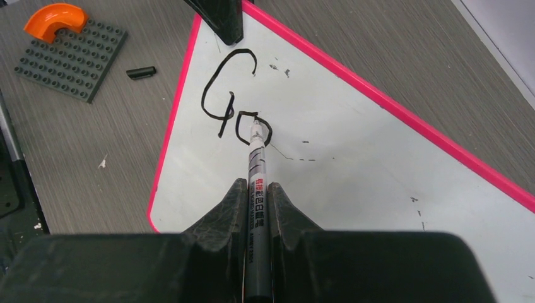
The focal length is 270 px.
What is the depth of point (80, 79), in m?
0.40
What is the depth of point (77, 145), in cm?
39.5
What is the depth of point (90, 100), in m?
0.41
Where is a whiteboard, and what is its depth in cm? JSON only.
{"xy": [368, 170], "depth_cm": 17.2}
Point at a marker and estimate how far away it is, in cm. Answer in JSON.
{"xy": [258, 290], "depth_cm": 8.7}
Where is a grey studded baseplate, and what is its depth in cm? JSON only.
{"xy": [67, 64], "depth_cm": 40.7}
